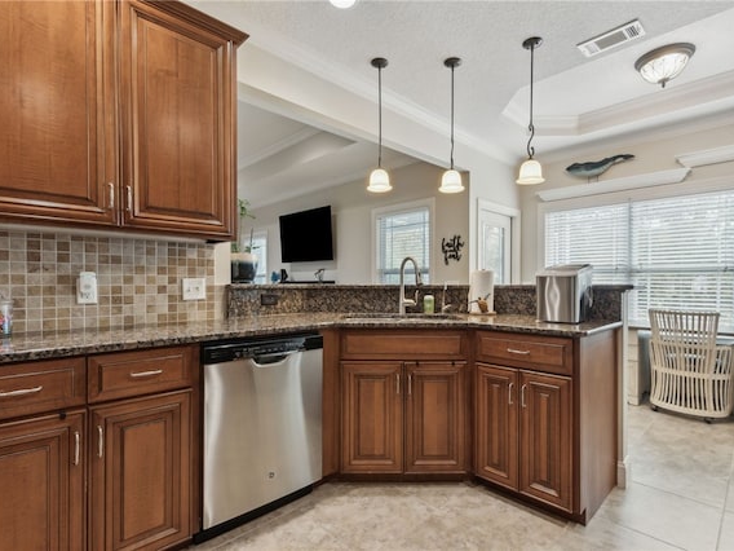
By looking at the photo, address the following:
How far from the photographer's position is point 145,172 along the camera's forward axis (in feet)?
5.87

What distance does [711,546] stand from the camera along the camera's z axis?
5.29ft

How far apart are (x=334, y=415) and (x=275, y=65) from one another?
2148 millimetres

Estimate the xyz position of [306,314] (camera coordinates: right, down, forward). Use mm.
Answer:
(-402, 269, 2644)

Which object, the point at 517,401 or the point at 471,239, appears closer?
the point at 517,401

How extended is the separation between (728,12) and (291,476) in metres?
3.72

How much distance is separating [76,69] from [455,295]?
7.91ft

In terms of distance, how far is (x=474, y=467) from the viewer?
2154mm

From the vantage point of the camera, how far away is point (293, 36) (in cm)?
236

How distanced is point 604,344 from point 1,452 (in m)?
2.54

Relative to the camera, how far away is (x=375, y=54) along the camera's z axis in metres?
2.55

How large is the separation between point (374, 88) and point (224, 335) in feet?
7.24

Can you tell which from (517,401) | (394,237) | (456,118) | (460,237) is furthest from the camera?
(394,237)

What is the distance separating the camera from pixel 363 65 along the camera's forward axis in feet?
8.77

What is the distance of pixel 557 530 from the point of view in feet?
5.73

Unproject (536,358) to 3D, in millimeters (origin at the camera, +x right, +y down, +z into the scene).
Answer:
(854, 417, 1886)

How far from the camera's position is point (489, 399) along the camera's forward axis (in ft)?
6.80

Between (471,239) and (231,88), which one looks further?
(471,239)

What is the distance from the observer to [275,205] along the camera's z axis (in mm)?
6915

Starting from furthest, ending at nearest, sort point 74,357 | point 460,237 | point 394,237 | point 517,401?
point 394,237, point 460,237, point 517,401, point 74,357

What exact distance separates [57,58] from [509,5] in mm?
2153

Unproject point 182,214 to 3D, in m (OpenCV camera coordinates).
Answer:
(-0.88, -0.30, 1.91)

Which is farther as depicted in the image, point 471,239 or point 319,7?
point 471,239
